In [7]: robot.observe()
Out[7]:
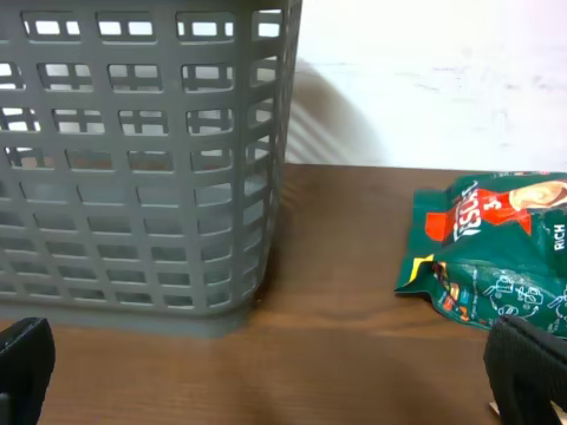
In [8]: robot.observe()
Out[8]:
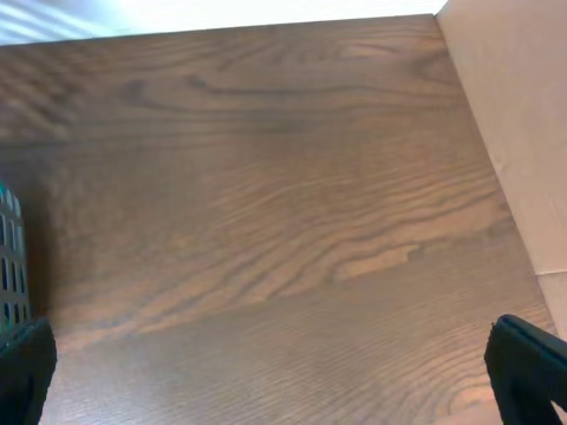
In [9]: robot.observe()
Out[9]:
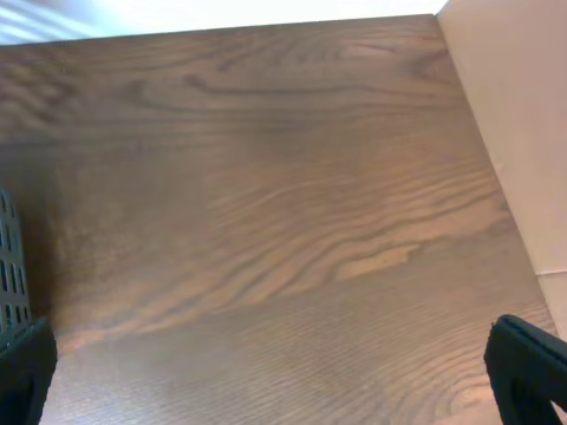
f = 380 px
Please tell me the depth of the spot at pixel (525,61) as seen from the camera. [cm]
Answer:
Around 47.3 centimeters.
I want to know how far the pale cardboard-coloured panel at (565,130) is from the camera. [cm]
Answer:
Around 44.5 centimeters.
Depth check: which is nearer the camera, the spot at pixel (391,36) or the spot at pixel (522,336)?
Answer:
The spot at pixel (522,336).
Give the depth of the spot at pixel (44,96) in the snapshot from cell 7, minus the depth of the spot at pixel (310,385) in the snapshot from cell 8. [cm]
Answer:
-24.1 centimeters.
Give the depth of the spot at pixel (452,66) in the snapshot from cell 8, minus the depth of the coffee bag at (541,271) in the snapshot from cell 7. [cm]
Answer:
28.1 centimeters.
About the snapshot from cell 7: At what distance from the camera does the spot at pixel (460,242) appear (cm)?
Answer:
Around 34.1 centimeters.
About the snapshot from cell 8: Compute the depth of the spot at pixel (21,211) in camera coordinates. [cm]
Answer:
Around 39.7 centimeters.
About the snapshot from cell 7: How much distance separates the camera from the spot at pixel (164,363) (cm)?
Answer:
Around 29.3 centimeters.
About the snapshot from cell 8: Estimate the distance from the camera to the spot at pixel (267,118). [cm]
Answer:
Around 48.6 centimeters.
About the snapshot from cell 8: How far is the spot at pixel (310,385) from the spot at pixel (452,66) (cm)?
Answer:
Around 49.0 centimeters.
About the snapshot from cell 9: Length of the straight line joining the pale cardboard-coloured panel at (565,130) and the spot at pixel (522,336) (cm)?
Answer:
Around 47.2 centimeters.
